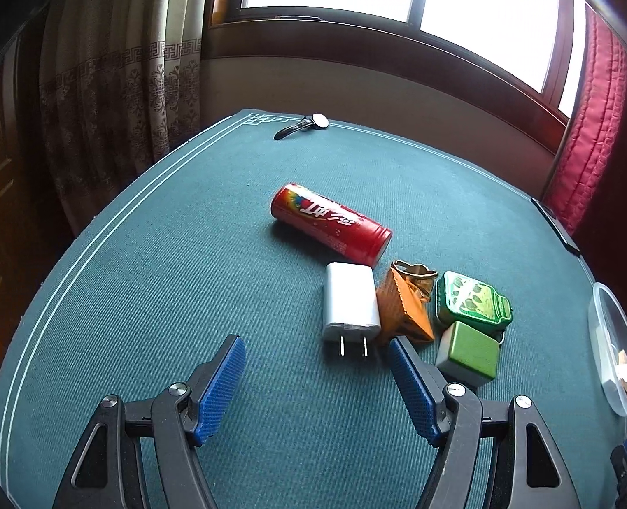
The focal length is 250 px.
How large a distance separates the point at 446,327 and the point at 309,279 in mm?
100

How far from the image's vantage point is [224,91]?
578 millimetres

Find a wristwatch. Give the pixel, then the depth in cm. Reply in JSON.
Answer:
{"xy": [305, 125], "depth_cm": 35.6}

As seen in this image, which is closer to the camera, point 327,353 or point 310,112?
point 327,353

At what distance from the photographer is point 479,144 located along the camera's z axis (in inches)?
20.67

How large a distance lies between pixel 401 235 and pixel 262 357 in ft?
0.51

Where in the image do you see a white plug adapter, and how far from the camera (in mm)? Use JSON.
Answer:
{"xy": [350, 304], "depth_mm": 132}

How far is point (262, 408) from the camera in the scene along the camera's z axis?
0.11m

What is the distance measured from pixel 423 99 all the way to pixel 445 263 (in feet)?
1.71

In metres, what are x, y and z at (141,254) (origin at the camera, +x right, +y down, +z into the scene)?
(-0.134, -0.002, 0.166)

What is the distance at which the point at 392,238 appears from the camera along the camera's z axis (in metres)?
0.21

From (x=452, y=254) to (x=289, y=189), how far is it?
0.15 meters

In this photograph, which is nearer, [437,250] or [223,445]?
[223,445]

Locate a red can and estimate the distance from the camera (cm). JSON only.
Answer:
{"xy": [332, 224], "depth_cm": 17.4}

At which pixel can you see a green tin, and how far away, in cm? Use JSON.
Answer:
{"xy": [473, 298], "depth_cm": 14.9}

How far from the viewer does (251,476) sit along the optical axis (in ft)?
0.27

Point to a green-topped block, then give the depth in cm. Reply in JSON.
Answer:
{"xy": [468, 354], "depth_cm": 11.9}

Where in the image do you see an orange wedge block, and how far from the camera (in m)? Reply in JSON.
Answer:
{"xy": [402, 310], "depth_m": 0.114}

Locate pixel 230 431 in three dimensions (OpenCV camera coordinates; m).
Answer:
(-0.041, 0.086, 0.097)

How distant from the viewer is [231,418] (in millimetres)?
102

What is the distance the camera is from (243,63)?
52.0 centimetres

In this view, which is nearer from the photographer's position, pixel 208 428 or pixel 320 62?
pixel 208 428

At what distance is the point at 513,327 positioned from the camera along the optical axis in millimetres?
159
